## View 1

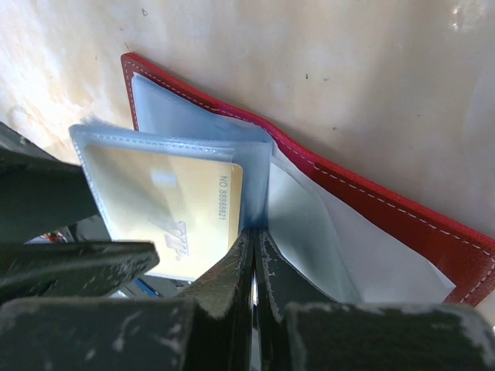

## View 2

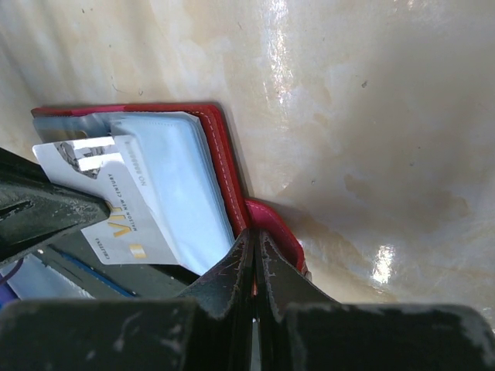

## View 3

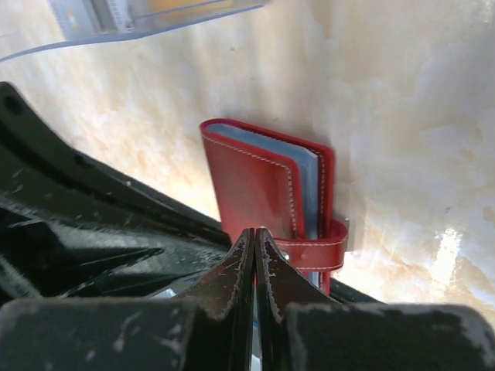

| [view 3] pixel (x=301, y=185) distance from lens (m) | 0.15 |
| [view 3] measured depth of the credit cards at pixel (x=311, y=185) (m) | 0.15 |
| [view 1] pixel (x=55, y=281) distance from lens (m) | 0.10 |
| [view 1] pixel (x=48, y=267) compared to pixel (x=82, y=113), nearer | pixel (x=48, y=267) |
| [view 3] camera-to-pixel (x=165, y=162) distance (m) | 0.27 |
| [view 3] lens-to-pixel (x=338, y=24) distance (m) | 0.12 |
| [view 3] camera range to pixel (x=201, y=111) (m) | 0.20 |
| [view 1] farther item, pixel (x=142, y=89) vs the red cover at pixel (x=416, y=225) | pixel (x=142, y=89) |
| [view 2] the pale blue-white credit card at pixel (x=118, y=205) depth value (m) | 0.18 |
